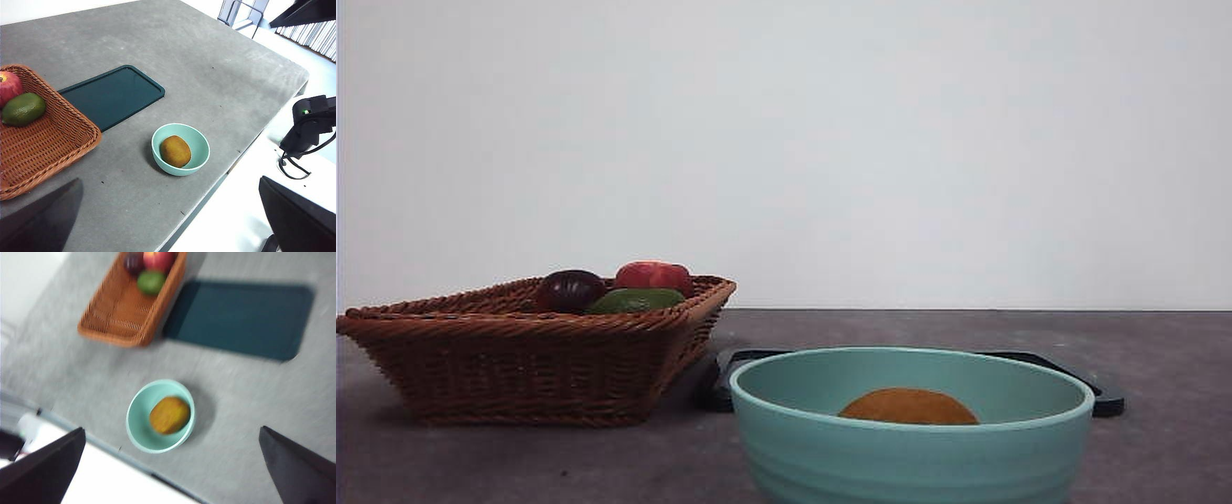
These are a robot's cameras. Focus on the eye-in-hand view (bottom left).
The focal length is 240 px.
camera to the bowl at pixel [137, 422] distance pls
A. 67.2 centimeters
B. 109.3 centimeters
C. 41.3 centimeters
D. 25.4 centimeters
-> C
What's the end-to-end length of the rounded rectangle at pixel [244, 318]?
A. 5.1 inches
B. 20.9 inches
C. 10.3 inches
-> C
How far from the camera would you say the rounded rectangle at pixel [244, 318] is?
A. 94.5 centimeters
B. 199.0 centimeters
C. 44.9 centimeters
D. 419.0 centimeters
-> C
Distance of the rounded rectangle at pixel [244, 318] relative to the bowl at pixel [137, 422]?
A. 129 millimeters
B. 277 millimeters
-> B
